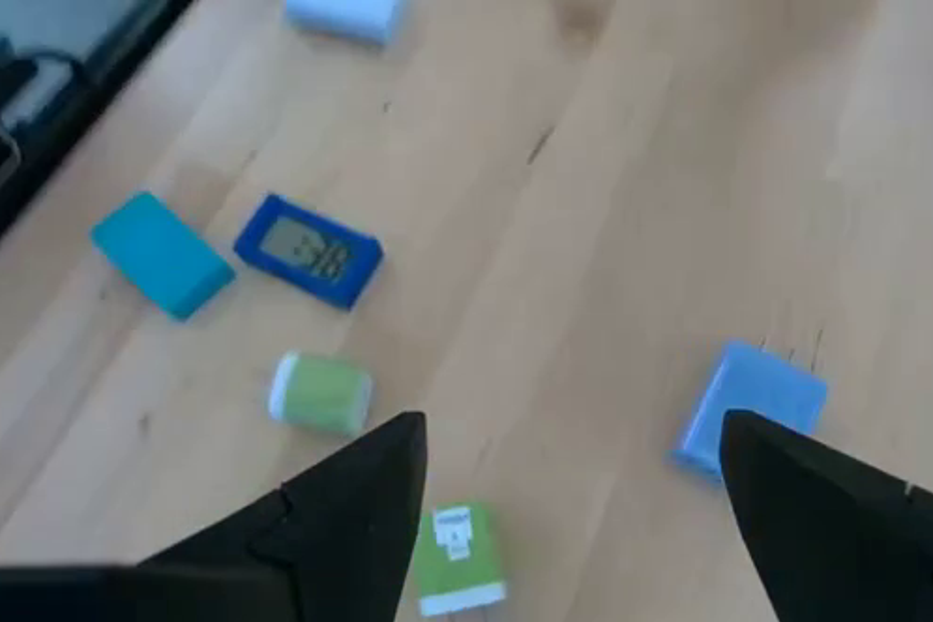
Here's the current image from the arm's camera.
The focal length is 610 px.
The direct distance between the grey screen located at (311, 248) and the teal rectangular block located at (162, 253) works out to 0.071m.
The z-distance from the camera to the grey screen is 0.293m.
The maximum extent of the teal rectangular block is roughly 0.064m.
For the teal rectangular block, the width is 0.037m.
